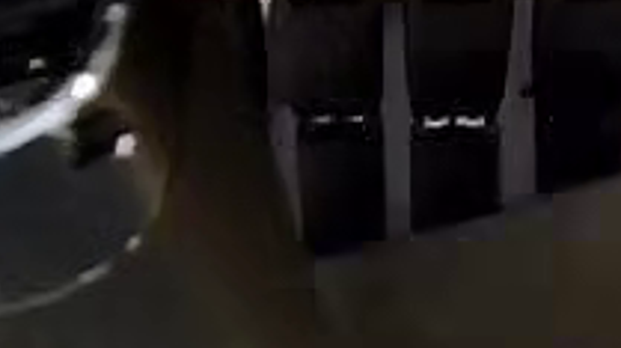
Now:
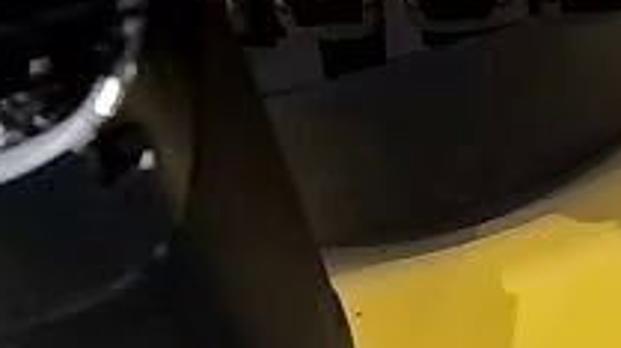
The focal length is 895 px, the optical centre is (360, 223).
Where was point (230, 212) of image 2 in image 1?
on the gripper
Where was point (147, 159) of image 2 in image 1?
on the gripper
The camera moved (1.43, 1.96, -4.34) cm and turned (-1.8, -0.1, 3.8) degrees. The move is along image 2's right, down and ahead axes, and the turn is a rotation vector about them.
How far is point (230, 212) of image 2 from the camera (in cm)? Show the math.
In image 1: it moves with the camera, so can't triangulate
Estimated depth: about 6.7 cm
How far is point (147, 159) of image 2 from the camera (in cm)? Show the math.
In image 1: it moves with the camera, so can't triangulate
Estimated depth: about 5.7 cm
